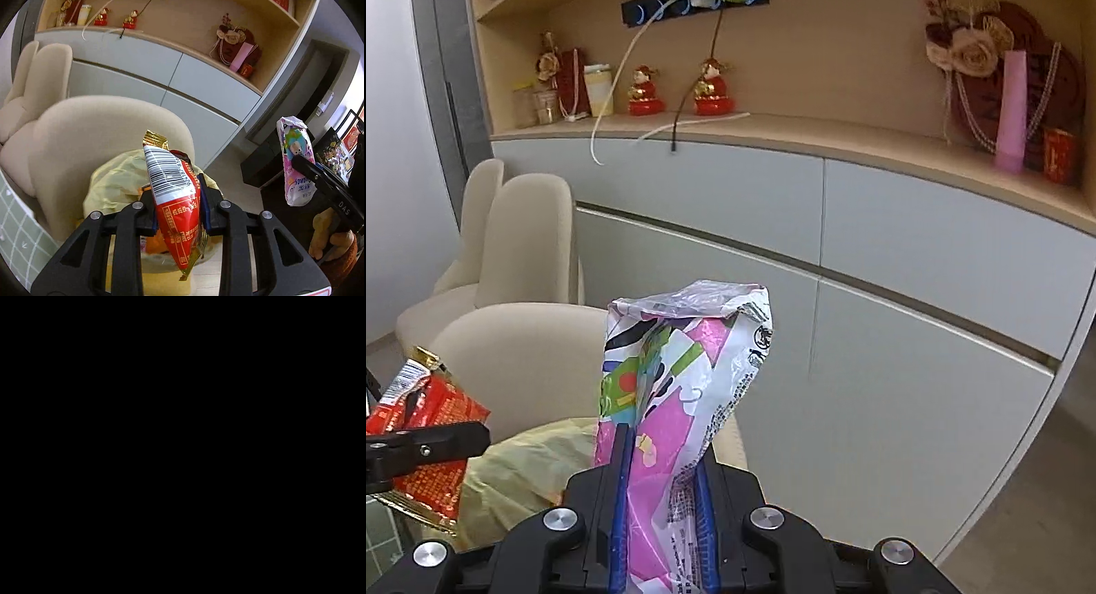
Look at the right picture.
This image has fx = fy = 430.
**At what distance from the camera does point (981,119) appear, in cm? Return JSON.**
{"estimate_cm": 62.6}

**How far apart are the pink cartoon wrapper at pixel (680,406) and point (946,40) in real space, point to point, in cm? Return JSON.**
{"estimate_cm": 78.7}

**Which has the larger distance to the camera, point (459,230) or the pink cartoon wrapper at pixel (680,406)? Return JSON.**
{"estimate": "point (459,230)"}

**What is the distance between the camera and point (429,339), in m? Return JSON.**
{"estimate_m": 1.051}

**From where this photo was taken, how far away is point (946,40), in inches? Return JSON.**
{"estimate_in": 22.8}

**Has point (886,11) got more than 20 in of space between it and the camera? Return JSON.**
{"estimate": true}

